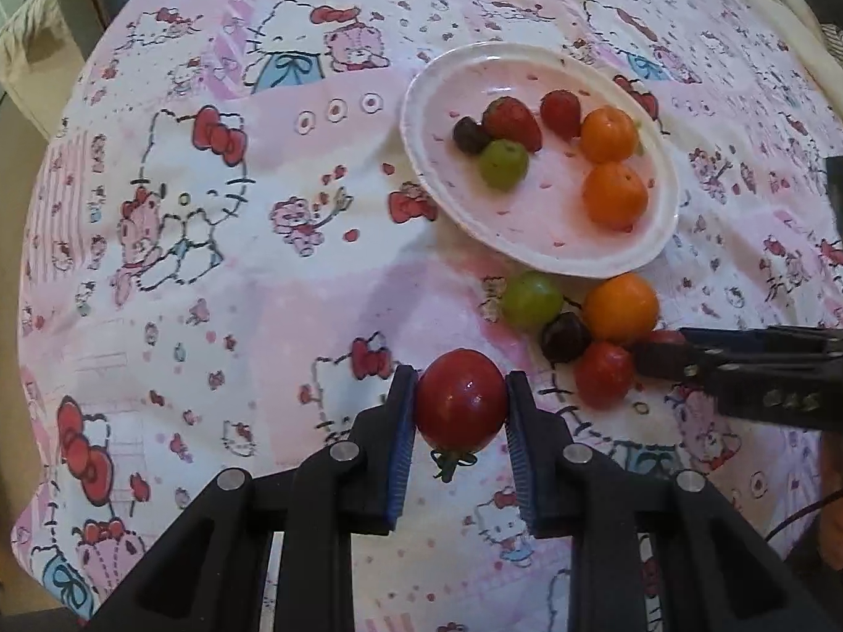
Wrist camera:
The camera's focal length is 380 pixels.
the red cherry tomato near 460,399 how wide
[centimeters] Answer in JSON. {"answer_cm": 3.0}
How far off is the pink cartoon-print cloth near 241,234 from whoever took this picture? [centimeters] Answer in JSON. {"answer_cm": 18.3}
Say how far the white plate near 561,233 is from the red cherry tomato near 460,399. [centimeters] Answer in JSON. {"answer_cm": 15.5}
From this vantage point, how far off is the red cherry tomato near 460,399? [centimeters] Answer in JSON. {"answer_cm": 10.4}
